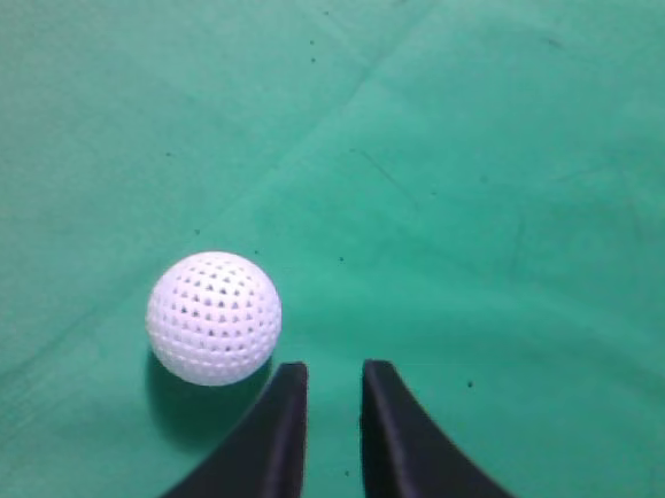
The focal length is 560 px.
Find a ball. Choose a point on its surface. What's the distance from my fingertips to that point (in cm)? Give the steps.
Where the fingertips would meet: pixel (339, 404), depth ≈ 12.0 cm
Ball: pixel (215, 309), depth ≈ 15.4 cm
Forward = object depth - fingertip depth = 15.4 - 12.0 = 3.4 cm
Right of the fingertips ≈ -3.3 cm
Down from the fingertips ≈ -1.7 cm
Distance = sqrt(forward^2 + right^2 + down^2) = sqrt(3.4^2 + (-3.3)^2 + (-1.7)^2) = 5.0 cm
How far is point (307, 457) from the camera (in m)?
0.19
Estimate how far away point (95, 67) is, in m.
0.20
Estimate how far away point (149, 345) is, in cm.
19.0
